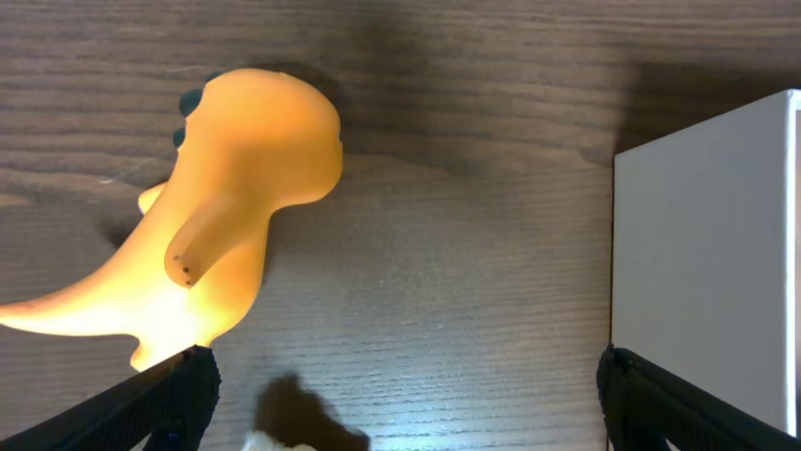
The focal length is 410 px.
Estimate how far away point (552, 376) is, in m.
0.23
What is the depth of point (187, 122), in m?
0.17
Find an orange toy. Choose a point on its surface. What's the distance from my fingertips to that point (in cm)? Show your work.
Where the fingertips would meet: pixel (399, 369), depth ~ 9.5 cm
Orange toy: pixel (168, 295), depth ~ 15.6 cm
Ahead = object depth - fingertip depth = 15.6 - 9.5 = 6.1 cm
Right of the fingertips ~ -9.0 cm
Down from the fingertips ~ -0.7 cm
Distance = sqrt(ahead**2 + right**2 + down**2) = sqrt(6.1**2 + (-9.0)**2 + (-0.7)**2) = 10.9 cm
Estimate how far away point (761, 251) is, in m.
0.14
